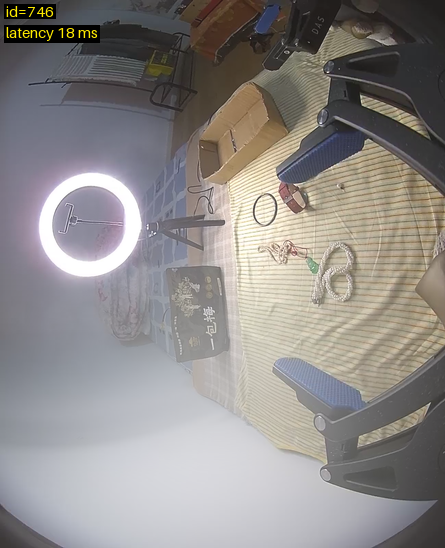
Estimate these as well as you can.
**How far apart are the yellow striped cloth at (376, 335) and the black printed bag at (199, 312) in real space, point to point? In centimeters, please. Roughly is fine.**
40 cm.

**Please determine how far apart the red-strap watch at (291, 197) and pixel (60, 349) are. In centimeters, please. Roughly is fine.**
137 cm.

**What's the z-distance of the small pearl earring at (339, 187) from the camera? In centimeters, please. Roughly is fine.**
28 cm.

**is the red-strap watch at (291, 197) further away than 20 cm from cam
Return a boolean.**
True

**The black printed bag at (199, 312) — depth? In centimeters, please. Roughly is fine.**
52 cm.

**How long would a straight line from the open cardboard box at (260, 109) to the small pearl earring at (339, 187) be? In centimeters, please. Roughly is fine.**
30 cm.

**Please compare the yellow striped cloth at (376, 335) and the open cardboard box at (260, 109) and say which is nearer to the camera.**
The yellow striped cloth.

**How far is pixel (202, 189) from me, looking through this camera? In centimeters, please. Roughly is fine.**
65 cm.

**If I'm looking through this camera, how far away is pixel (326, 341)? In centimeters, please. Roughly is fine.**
30 cm.

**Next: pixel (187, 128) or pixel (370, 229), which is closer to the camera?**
Pixel (370, 229).

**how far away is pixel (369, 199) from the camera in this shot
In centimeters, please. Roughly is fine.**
24 cm.

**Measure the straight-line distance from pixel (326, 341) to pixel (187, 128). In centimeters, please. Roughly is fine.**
195 cm.

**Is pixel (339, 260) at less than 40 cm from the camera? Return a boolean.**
True

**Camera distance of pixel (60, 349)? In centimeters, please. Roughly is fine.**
95 cm.

